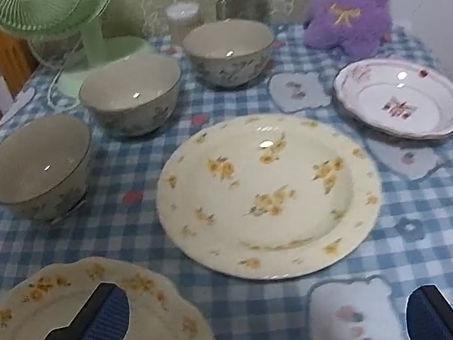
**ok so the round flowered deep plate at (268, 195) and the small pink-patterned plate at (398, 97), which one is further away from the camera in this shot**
the small pink-patterned plate

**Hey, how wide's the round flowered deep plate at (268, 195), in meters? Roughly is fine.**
approx. 0.20 m

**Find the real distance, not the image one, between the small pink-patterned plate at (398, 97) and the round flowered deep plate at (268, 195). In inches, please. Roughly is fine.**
approx. 10 in

